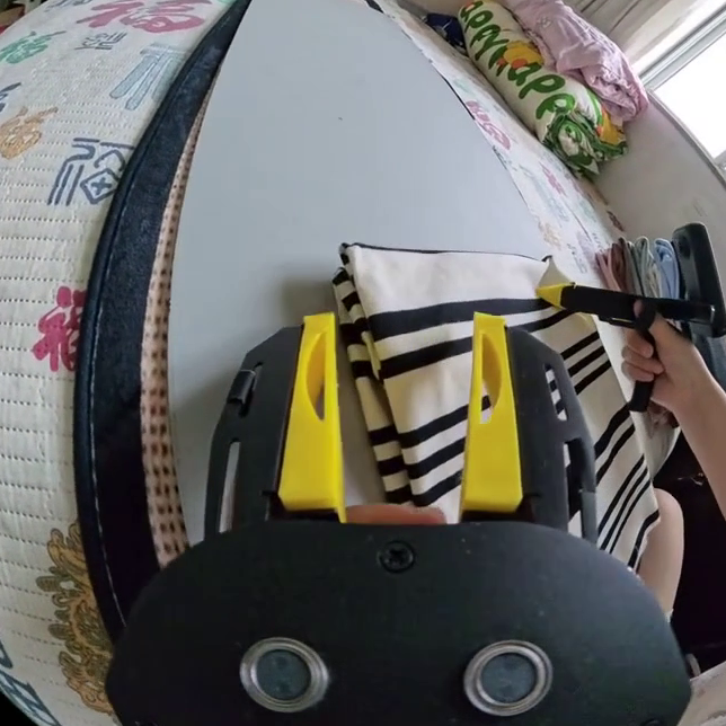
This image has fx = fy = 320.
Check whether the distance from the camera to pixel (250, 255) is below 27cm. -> yes
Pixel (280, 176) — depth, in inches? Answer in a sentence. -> Pixel (280, 176) has a depth from the camera of 8.9in.
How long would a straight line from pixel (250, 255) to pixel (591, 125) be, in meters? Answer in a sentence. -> Pixel (250, 255) and pixel (591, 125) sit about 1.506m from each other.
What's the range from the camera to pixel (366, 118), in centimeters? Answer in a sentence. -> From the lens, pixel (366, 118) is about 31.7cm away.
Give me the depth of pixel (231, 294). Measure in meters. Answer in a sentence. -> The distance between the lens and pixel (231, 294) is 0.180m.
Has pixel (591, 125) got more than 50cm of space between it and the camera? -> yes
